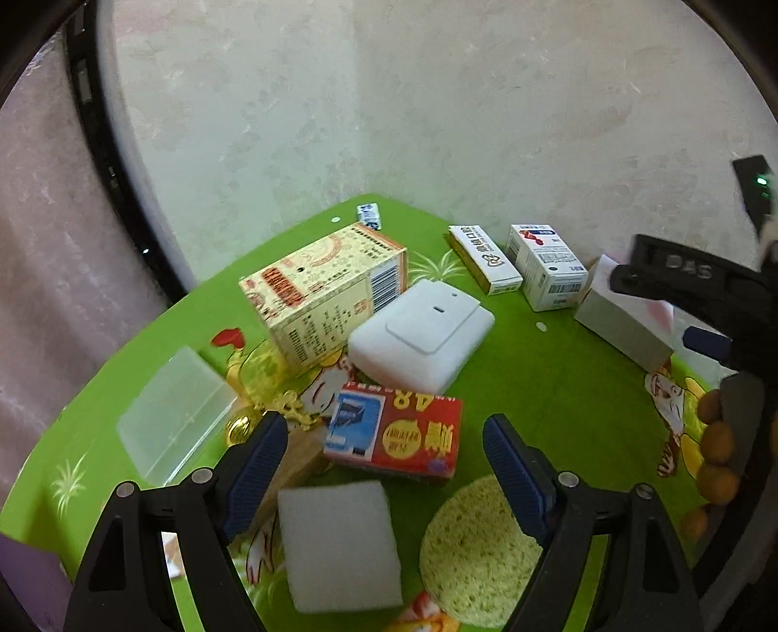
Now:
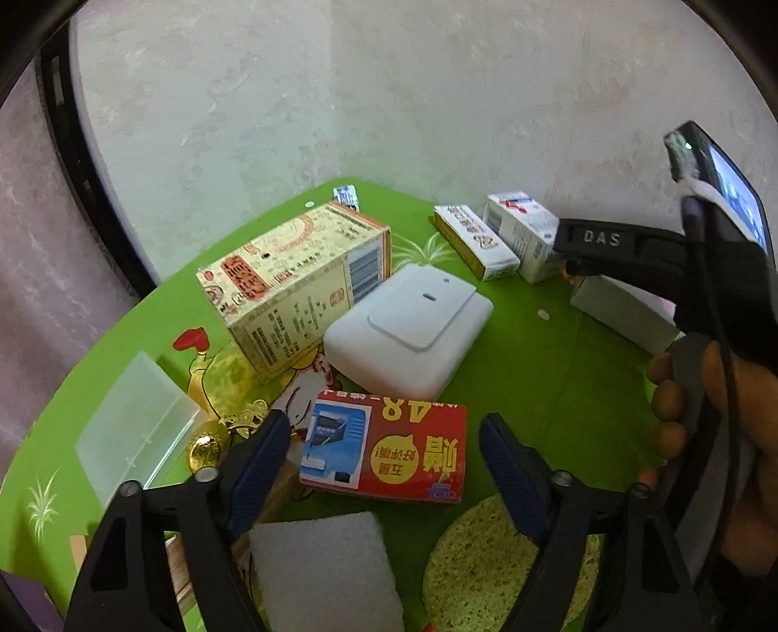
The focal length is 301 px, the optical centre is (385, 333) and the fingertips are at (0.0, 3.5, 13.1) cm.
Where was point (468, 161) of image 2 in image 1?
[478, 183]
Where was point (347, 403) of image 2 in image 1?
[366, 393]
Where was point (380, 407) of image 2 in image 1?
[392, 398]
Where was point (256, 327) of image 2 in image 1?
[293, 329]
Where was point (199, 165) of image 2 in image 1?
[235, 180]
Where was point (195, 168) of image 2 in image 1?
[232, 183]
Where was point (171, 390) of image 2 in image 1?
[213, 379]
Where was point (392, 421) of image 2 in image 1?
[401, 409]
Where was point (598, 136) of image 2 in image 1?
[596, 162]
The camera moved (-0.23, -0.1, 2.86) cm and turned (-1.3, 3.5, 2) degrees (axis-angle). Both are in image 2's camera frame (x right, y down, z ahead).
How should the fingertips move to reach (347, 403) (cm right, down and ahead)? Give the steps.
In image 1: (366, 393)
Lens distortion: small
With the camera's turn undone = (366, 393) rotated by (1.3, -3.5, -2) degrees = (350, 387)
Shift in y = 387 - 403 = -16 px
Pixels from centre = 387 - 333 = 54 px
Depth = (focal length * move down - pixels from centre * move ahead) / shift = (301 * (-0.1) - 54 * 2.86) / (-16) = (-30.1 - 154.44) / (-16) = -184.54 / (-16) = 11.5 cm
Right of the camera = (x - centre x) * depth / focal length = (347 - 385) * 11.5 / 301 = -1.5 cm
Down from the camera = (y - centre y) * depth / focal length = (403 - 333) * 11.5 / 301 = 2.7 cm
From the fingertips = (right, down, depth) - fingertips = (-1.5, 2.7, 11.5) - (0.0, 3.5, 13.1) = (-1.5, -0.8, -1.6) cm
If I closed now, would that point be between the fingertips? maybe
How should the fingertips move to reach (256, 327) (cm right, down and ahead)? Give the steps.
In image 1: (293, 329)
Lens distortion: too large to triangulate
Depth by eye: about 12.4 cm
Right of the camera: about -5.7 cm
Down from the camera: about -0.2 cm
From the fingertips = (right, down, depth) - fingertips = (-5.7, -0.2, 12.4) - (0.0, 3.5, 13.1) = (-5.7, -3.7, -0.7) cm
If I closed now, would that point be between the fingertips? no
